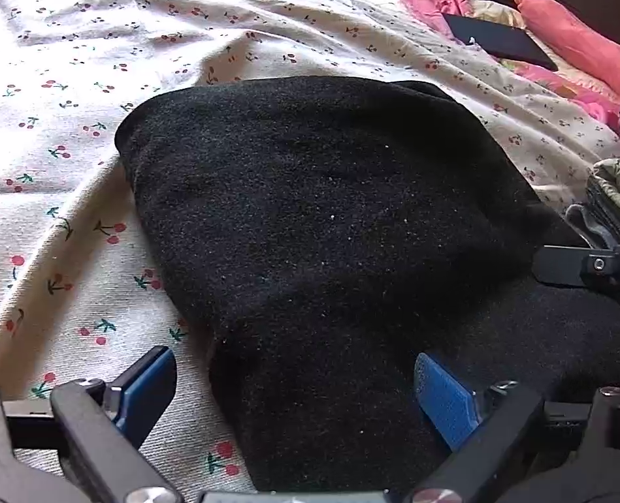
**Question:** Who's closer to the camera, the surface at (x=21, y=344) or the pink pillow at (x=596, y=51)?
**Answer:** I'd say the surface at (x=21, y=344).

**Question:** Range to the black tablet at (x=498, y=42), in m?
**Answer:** I'd say 0.80 meters.

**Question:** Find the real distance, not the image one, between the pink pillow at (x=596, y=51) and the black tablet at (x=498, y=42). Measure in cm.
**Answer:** Looks like 20 centimeters.

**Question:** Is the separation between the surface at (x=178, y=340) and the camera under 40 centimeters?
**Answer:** Yes.

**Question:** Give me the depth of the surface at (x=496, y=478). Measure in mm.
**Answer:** About 67 millimeters.

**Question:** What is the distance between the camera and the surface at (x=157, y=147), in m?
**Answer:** About 0.19 meters from the camera.

